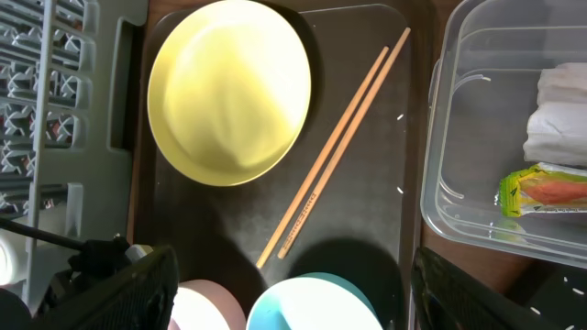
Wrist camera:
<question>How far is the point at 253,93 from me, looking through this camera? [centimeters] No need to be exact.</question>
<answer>30 centimeters</answer>
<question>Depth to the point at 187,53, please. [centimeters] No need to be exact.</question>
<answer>33 centimeters</answer>
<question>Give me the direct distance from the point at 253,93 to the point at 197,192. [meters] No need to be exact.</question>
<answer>0.12 meters</answer>
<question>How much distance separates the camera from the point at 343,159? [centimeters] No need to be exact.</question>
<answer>27 centimeters</answer>
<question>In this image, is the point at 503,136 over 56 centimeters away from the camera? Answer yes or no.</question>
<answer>no</answer>
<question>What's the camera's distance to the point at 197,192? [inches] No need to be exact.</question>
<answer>13 inches</answer>
